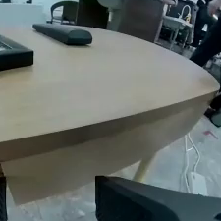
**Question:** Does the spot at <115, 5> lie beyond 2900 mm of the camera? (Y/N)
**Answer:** N

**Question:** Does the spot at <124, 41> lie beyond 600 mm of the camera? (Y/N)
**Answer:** N

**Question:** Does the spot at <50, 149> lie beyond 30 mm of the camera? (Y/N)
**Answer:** Y

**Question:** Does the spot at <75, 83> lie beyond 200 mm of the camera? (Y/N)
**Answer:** N

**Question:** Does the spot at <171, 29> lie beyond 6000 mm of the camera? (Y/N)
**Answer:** N

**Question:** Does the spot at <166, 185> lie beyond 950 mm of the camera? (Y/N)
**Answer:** N

